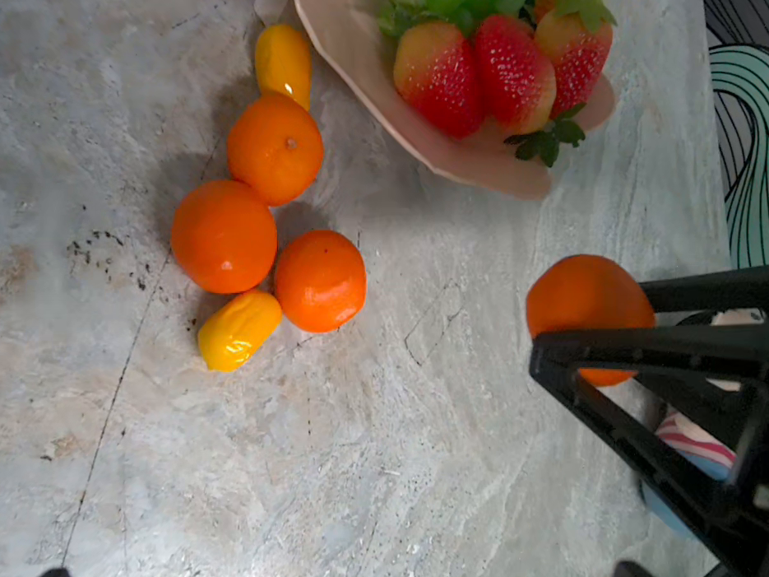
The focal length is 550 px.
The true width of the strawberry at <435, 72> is 1.6 inches.
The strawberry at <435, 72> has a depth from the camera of 10.7 inches.
